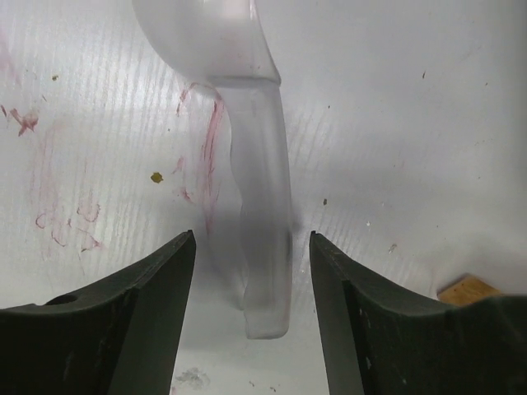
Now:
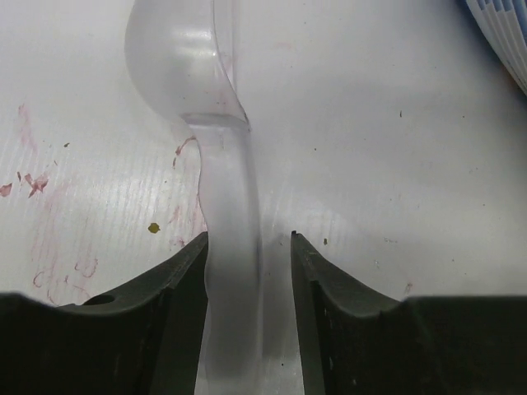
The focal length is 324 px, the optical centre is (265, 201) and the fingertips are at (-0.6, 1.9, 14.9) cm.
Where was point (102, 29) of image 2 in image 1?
out of view
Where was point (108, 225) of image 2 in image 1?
[108, 171]
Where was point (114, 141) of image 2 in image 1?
[111, 79]
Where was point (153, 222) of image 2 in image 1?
[156, 172]
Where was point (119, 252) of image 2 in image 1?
[122, 199]
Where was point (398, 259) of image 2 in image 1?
[388, 222]
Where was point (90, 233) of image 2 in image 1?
[90, 178]
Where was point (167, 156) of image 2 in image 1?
[170, 101]
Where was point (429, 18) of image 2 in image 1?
out of view
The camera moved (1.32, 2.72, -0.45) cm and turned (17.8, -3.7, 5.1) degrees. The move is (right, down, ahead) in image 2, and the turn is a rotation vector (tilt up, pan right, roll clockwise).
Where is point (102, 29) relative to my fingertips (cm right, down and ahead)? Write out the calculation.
Same point in image 1: out of view, so can't triangulate
Depth ≈ 16.3 cm
Right of the camera ≈ -8.3 cm
Down from the camera ≈ -8.8 cm
Offset = (right, down, depth) - fingertips = (-8.3, -8.8, 16.3) - (-0.6, 1.9, 14.9) = (-7.7, -10.7, 1.4) cm
Would the fingertips close on that exact spot? no
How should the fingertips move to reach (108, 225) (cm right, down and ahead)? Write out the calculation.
Same point in image 1: (108, 171)
Lens distortion: small
Without the rotation = (108, 171) rotated by (-17.8, 3.7, -5.1) degrees = (132, 286)
Parallax in y = 286 - 225 = 61 px
Pixels from centre = 286 - 201 = 85 px
Depth = (focal length · move down - pixels from centre · move ahead) / parallax = (324 · 2.72 - 85 · (-0.45)) / 61 = (881.28 - (-38.25)) / 61 = 919.53 / 61 = 15.1 cm
Right of the camera = (x - centre x) · depth / focal length = (108 - 265) · 15.1 / 324 = -7.3 cm
Down from the camera = (y - centre y) · depth / focal length = (225 - 201) · 15.1 / 324 = 1.1 cm
Offset = (right, down, depth) - fingertips = (-7.3, 1.1, 15.1) - (-0.6, 1.9, 14.9) = (-6.7, -0.8, 0.2) cm
Would the fingertips close on that exact spot? no
